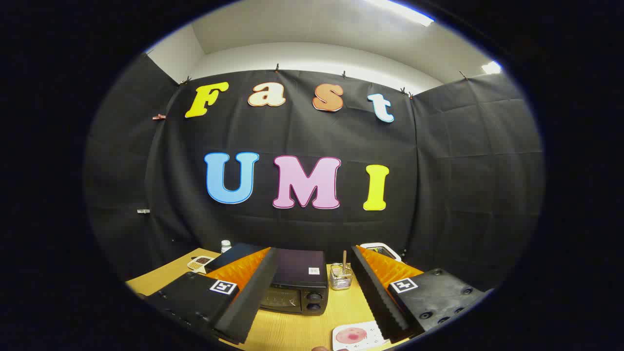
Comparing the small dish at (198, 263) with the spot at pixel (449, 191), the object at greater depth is the spot at pixel (449, 191).
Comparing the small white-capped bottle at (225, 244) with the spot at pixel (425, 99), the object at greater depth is the spot at pixel (425, 99).
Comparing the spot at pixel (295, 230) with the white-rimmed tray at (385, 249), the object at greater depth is the spot at pixel (295, 230).
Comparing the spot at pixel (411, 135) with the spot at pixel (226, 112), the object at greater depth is the spot at pixel (411, 135).
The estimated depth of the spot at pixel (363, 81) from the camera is 1006 mm.
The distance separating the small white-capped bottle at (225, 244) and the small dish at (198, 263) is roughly 277 mm.
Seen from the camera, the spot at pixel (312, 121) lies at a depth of 901 mm.
